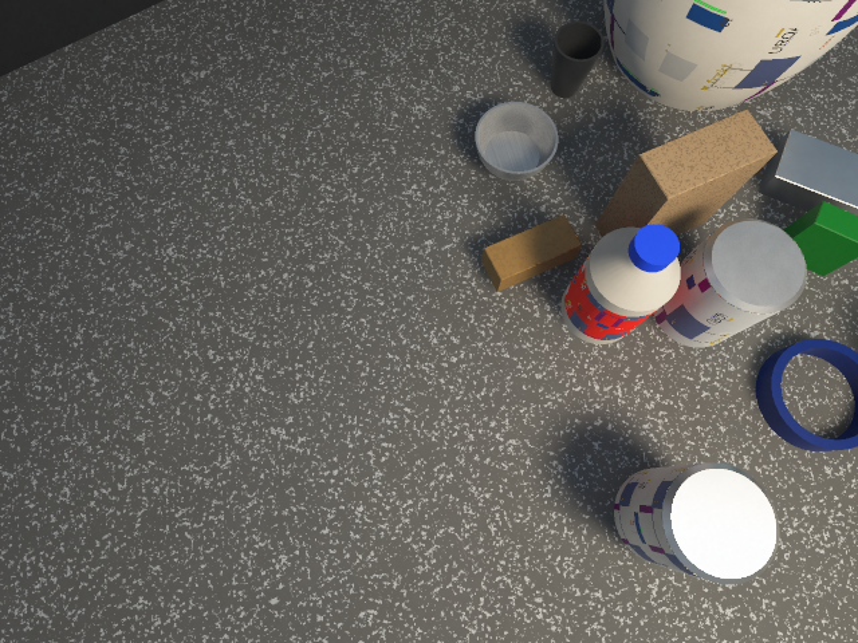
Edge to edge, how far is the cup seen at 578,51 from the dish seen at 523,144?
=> 41 mm
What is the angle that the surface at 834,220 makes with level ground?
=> 0°
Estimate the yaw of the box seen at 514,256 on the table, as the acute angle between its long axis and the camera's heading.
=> 66°
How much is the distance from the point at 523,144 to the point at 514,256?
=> 132 mm
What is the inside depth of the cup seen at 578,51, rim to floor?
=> 59 mm
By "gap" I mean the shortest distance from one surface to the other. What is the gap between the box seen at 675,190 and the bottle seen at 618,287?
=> 16 mm
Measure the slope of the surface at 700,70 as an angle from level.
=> 81°
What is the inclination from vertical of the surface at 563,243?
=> 89°
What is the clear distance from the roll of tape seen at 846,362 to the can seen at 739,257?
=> 38 mm
